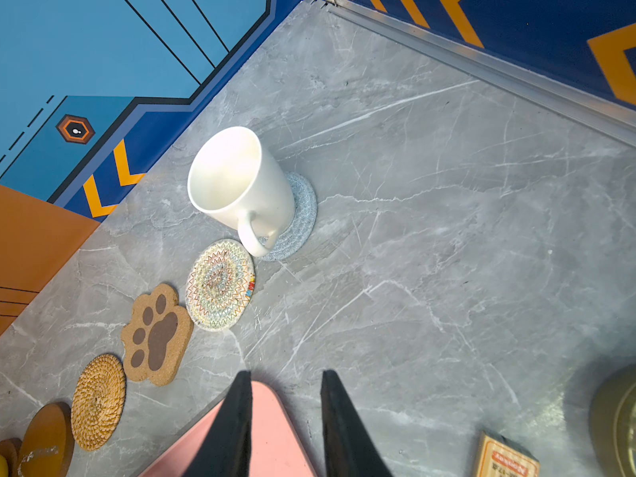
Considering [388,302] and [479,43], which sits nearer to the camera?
[388,302]

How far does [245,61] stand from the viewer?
0.477 meters

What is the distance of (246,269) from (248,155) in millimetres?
125

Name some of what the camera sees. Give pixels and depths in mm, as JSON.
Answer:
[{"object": "pale-blue round", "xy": [300, 223], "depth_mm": 308}]

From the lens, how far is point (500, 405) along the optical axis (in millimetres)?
212

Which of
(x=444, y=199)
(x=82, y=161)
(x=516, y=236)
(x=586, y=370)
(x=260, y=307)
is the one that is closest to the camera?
(x=586, y=370)

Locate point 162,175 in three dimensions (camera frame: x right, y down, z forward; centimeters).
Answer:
(-27.3, -10.3, 44.1)

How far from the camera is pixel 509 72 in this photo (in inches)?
13.05

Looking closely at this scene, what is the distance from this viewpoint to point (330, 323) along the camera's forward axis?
270mm

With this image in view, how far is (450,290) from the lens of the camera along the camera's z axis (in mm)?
244

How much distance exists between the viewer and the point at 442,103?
297mm

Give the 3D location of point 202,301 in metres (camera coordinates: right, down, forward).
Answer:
(-0.146, 0.074, 0.323)

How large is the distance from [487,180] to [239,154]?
0.774 ft

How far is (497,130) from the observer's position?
0.270 meters

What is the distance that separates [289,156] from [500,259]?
248mm

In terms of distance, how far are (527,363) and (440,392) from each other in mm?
64

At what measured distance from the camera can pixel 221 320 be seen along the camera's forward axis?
30.7 cm

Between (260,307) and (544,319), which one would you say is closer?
(544,319)
